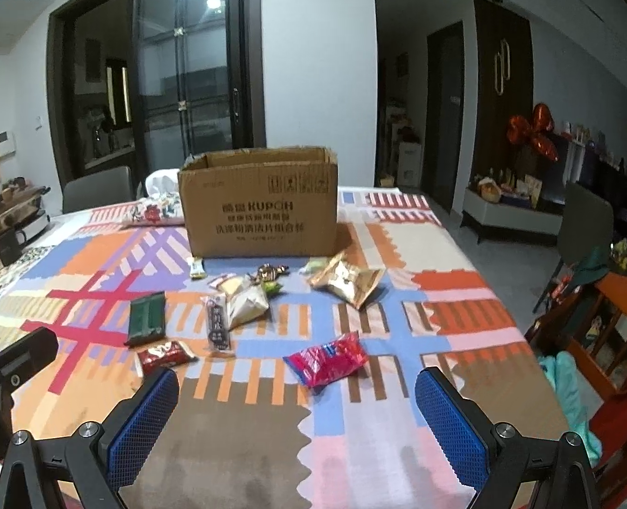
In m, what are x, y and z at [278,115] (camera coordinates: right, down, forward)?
(-0.175, -0.747, 1.407)

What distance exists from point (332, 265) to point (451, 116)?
310.1 cm

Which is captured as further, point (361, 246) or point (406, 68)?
point (406, 68)

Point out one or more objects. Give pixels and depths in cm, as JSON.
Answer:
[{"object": "open cardboard box", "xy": [263, 211], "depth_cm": 41.2}, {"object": "white bag", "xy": [248, 305], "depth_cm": 30.8}, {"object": "dark green packet", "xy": [146, 317], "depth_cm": 30.7}, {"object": "gold bag", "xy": [347, 278], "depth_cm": 35.2}, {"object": "small red packet", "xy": [165, 355], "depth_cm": 24.9}, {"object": "long dark bar", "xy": [217, 323], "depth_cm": 29.6}]

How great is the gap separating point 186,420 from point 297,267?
27.3 cm

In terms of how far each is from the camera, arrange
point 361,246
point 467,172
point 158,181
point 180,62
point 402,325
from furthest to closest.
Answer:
point 467,172, point 180,62, point 158,181, point 361,246, point 402,325

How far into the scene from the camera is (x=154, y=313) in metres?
0.316

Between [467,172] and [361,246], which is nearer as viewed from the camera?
[361,246]

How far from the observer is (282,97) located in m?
1.357

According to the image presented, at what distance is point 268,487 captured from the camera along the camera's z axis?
158mm

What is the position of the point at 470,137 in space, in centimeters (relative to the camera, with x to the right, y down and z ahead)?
(145.5, -111.4, 222.2)

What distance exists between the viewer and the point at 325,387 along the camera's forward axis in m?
0.243

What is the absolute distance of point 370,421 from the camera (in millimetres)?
210

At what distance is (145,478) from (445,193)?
3.328 metres

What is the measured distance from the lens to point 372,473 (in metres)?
0.167

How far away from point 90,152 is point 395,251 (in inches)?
128.13

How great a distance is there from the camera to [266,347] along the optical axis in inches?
11.35

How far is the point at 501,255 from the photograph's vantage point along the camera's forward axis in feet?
6.609
